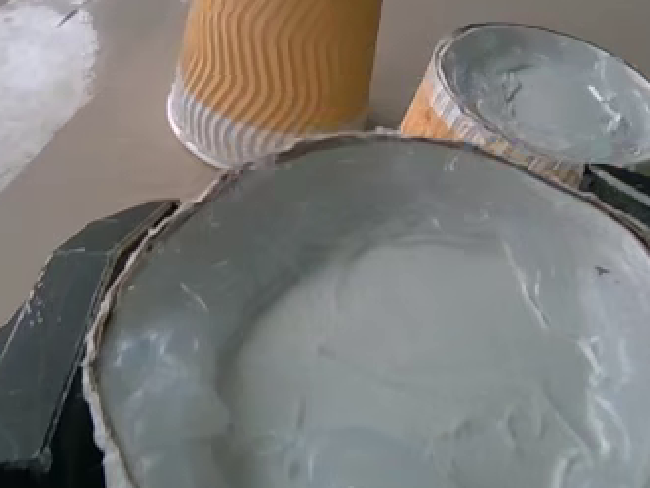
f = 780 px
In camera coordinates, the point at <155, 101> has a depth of 0.269 meters.
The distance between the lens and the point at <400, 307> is 0.079 meters.
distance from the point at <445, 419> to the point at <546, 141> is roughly 0.091 meters
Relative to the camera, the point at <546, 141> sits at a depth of 0.149 meters.
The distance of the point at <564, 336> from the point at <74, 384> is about 0.045 meters.
